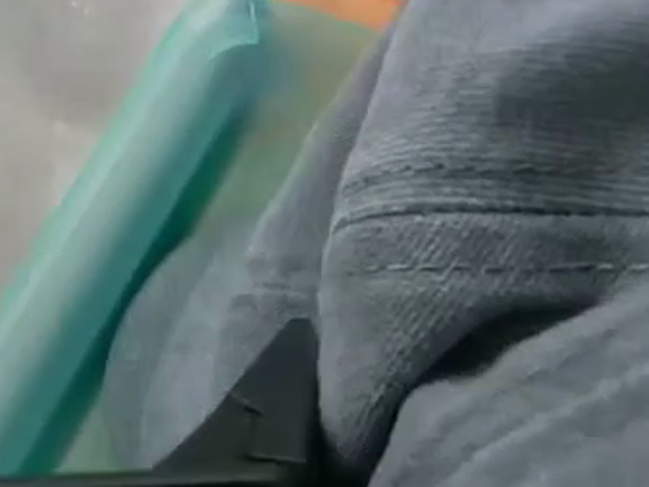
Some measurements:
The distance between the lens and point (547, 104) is 70 mm.
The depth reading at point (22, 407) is 175 mm.
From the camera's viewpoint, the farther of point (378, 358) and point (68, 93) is point (68, 93).
